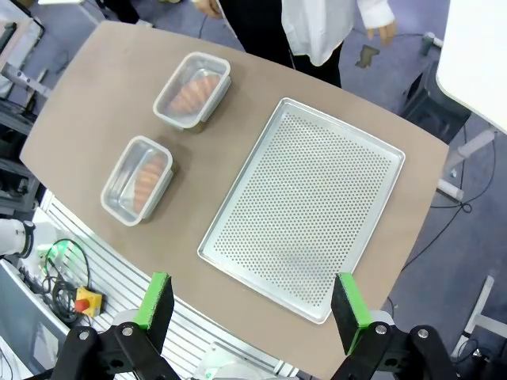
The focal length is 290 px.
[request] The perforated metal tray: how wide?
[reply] 310 mm.
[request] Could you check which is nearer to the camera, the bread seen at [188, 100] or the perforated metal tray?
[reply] The perforated metal tray.
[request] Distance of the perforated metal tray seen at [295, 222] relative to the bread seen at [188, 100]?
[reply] 396 mm.
